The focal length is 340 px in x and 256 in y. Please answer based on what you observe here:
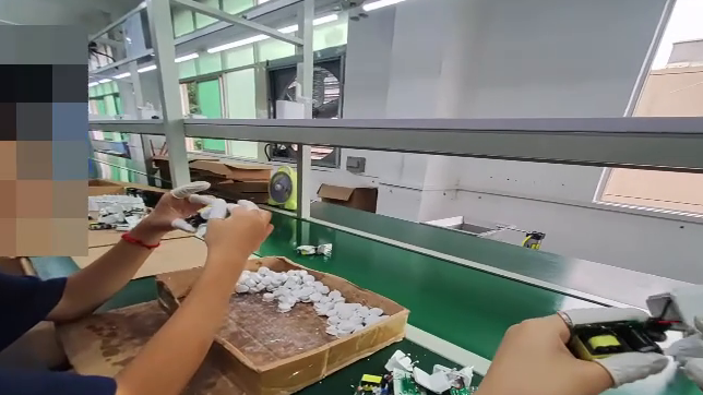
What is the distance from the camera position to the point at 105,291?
1.948 feet

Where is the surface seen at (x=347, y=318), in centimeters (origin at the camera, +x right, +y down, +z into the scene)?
(-0.9, 27.3, 55.7)

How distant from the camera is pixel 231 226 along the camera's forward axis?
0.472m

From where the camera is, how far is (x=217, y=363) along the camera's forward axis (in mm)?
463

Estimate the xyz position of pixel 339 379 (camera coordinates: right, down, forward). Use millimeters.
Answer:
(-19, 318, 417)

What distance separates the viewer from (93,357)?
0.499 m

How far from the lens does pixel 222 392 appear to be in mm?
404

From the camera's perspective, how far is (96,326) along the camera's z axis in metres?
0.599

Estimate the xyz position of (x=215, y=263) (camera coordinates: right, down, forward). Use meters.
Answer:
(-0.163, 0.108, 0.436)

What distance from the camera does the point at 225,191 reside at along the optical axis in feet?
6.929

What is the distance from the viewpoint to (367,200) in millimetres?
2958

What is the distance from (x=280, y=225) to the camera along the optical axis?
6.290ft
